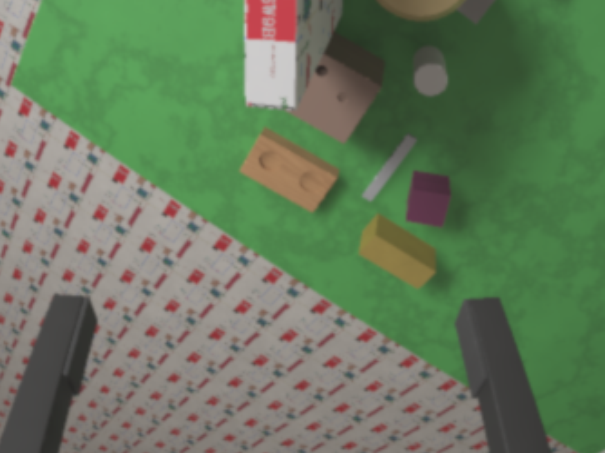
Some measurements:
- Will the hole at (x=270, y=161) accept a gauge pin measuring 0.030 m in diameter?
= No
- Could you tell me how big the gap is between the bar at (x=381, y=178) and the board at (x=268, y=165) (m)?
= 0.032
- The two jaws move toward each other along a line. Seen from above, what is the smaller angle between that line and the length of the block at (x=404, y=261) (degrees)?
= 29
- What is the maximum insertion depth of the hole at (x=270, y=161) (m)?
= 0.005
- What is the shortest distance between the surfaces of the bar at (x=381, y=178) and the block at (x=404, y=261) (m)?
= 0.016
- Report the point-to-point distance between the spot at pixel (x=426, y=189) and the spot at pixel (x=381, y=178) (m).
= 0.049
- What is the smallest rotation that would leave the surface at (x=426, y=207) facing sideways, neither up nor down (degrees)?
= 90
